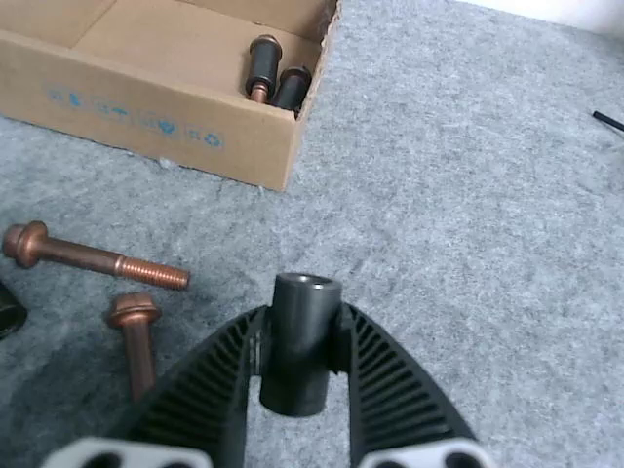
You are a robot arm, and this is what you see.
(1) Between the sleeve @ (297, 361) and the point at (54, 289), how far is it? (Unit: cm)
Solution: Roughly 12 centimeters in a straight line.
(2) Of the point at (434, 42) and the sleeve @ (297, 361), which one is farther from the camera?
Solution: It's the point at (434, 42).
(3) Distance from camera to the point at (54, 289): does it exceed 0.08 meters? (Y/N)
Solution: Y
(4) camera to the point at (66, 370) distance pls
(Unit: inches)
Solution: Approximately 7 inches.
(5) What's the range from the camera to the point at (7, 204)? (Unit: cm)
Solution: Depth: 20 centimeters.
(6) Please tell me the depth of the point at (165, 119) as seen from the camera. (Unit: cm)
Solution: Estimated at 21 centimeters.
